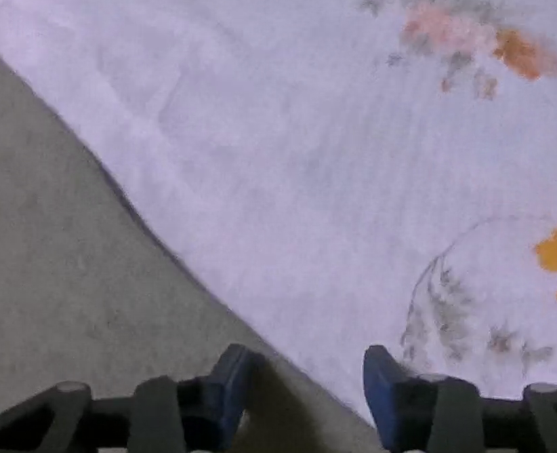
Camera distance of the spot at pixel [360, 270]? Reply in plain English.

About 0.210 m.

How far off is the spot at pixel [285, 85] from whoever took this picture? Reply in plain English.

That's 0.284 m.

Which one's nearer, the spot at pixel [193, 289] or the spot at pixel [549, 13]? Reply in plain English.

The spot at pixel [193, 289] is in front.

